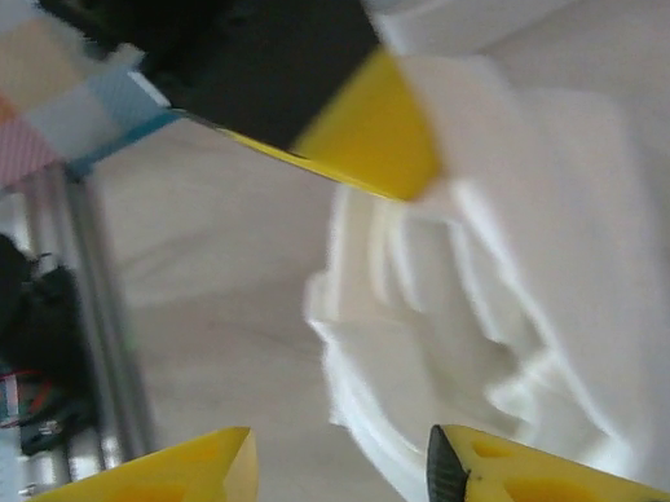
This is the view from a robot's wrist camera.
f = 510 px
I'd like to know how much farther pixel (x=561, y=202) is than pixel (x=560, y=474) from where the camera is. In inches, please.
2.3
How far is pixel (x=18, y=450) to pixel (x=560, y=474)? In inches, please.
19.1
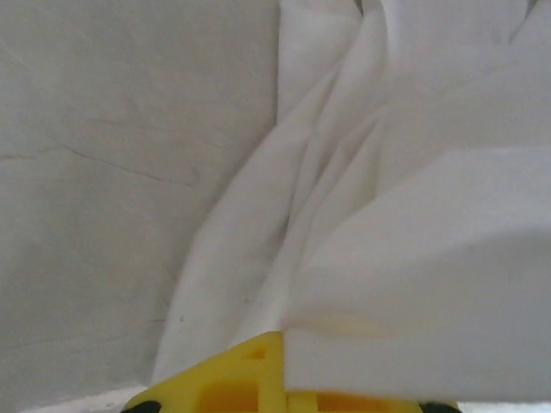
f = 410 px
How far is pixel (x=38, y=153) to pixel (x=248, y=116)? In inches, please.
3.9
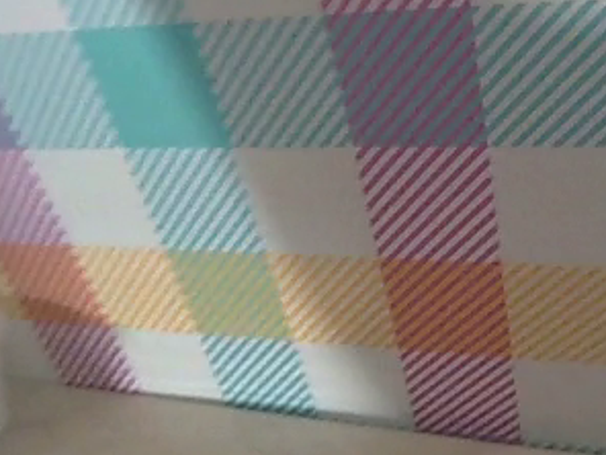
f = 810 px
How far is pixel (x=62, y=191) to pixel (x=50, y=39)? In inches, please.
5.0
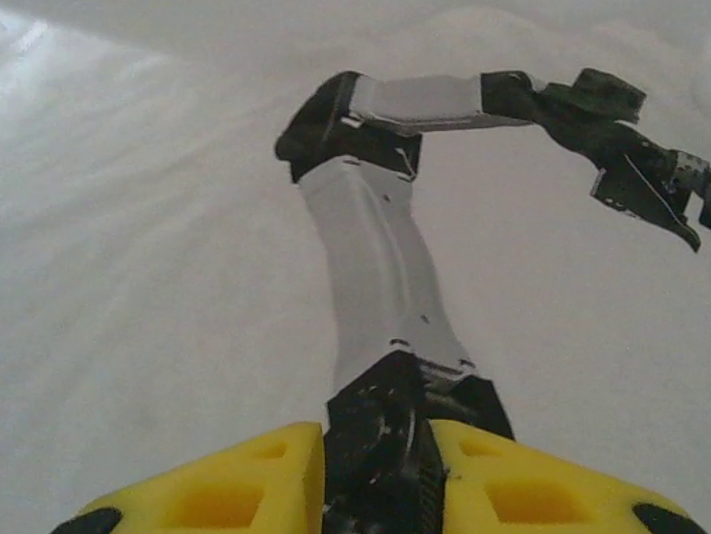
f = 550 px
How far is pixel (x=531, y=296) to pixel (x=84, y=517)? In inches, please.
6.7
